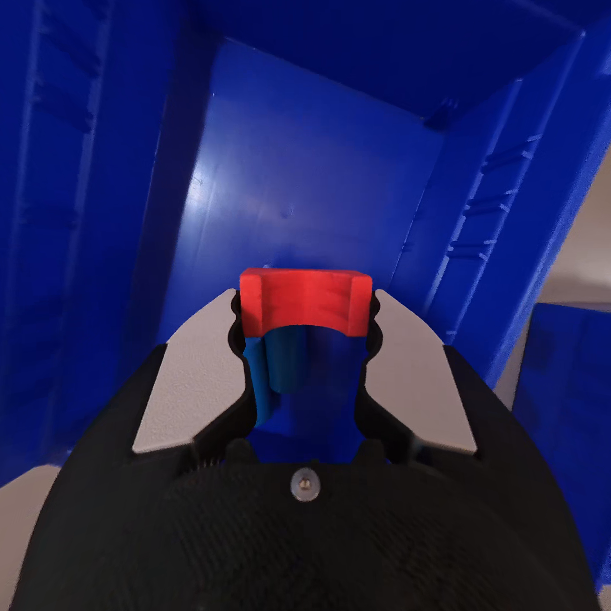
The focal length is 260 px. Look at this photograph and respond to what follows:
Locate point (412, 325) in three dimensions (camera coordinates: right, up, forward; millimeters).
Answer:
(41, -8, 99)

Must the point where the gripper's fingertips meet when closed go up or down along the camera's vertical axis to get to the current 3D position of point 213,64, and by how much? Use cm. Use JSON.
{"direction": "up", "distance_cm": 14.4}

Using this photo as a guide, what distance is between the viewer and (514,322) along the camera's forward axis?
103 mm

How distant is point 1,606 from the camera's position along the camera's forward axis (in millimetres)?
236

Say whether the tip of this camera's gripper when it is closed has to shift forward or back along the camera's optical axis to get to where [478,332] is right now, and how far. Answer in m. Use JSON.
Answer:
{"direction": "back", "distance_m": 0.028}

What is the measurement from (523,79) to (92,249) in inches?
9.57

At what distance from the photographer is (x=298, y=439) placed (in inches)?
8.70

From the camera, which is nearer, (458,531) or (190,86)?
(458,531)

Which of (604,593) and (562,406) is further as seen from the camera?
(604,593)

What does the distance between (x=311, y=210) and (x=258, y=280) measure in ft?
0.308

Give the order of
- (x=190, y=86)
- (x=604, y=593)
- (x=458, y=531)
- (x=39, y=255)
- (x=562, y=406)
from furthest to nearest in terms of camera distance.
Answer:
1. (x=604, y=593)
2. (x=562, y=406)
3. (x=190, y=86)
4. (x=39, y=255)
5. (x=458, y=531)

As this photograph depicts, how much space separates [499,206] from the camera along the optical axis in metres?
0.120

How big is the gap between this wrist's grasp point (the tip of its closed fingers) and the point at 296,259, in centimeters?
5.3

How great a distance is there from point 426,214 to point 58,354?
9.45 inches

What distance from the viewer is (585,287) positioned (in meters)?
0.240

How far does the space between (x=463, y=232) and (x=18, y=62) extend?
20.0 centimetres

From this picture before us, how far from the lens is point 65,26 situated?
0.329 ft

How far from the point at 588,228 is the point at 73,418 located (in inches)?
17.01

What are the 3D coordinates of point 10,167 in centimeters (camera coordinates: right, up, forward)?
(-11.2, 5.2, 9.7)

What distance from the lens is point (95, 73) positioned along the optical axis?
11.7 cm

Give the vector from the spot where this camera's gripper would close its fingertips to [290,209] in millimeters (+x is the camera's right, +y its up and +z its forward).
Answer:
(-11, 61, 38)

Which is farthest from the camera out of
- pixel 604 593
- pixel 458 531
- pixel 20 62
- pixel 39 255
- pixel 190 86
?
pixel 604 593

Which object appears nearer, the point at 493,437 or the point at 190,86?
the point at 493,437

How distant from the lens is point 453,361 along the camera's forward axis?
83 millimetres

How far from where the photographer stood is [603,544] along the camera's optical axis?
177 mm

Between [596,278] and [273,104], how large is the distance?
320 mm

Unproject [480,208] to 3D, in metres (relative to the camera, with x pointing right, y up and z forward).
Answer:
(0.090, 0.050, 0.132)
